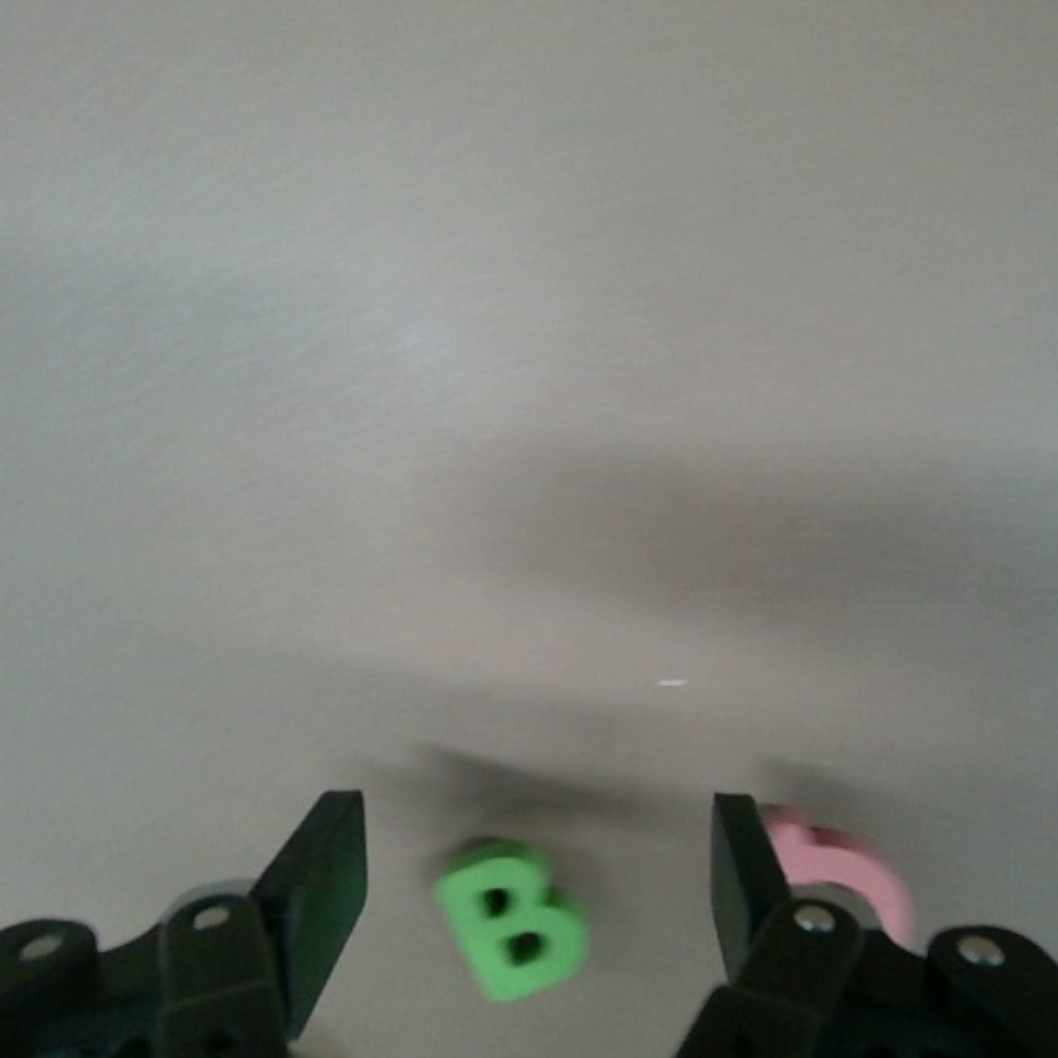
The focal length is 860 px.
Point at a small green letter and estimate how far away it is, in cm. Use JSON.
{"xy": [521, 935], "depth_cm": 19.0}
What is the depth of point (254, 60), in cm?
17.2
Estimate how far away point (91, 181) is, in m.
0.18
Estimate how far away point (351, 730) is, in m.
0.19
